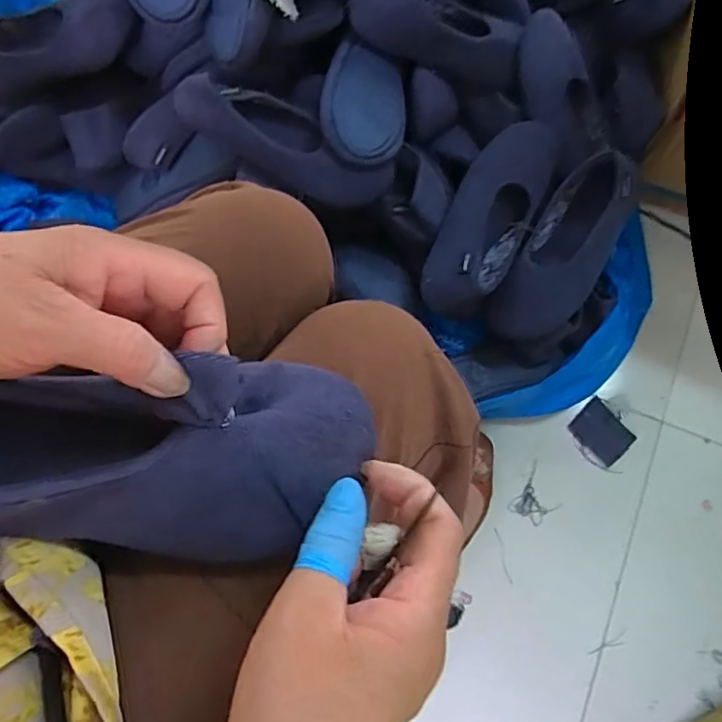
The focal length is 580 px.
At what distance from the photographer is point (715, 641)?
28.30 inches

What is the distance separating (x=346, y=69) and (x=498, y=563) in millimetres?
631

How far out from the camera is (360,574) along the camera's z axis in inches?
9.55

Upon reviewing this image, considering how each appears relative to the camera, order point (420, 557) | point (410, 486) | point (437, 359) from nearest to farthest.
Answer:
1. point (420, 557)
2. point (410, 486)
3. point (437, 359)

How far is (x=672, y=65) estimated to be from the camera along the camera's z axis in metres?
0.708

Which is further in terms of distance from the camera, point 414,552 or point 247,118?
point 247,118

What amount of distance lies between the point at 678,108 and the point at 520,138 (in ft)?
0.747

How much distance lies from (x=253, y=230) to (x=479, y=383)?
1.486ft

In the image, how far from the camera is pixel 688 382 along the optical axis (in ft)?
2.680

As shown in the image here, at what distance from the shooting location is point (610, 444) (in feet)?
2.571

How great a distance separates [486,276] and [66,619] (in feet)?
1.911

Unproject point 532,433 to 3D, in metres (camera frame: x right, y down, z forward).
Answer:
(0.235, 0.100, 0.786)

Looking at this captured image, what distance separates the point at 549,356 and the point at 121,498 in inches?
23.52

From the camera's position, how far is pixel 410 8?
2.184 feet

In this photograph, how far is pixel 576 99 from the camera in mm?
723

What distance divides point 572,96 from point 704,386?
0.441 metres

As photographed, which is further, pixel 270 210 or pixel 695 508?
pixel 695 508

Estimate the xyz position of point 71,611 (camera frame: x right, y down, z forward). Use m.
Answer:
(-0.122, 0.106, 0.242)

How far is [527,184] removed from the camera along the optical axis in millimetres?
672

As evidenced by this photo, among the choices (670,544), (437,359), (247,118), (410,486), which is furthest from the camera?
(670,544)

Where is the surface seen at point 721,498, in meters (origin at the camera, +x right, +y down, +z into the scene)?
(0.477, 0.182, 0.761)

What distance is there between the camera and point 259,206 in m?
0.346
